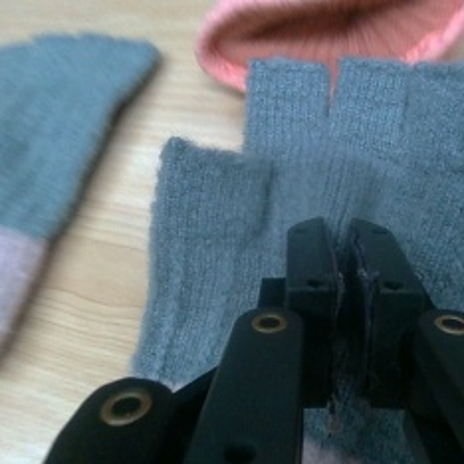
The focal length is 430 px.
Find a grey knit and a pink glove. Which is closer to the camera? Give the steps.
Grey knit: pixel (431, 153), depth ≈ 8.5 cm
Pink glove: pixel (310, 30), depth ≈ 15.4 cm
Compare the depths: 8.5 < 15.4
Closer: grey knit
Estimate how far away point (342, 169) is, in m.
0.094
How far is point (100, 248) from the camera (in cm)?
16.3
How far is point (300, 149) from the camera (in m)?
0.101
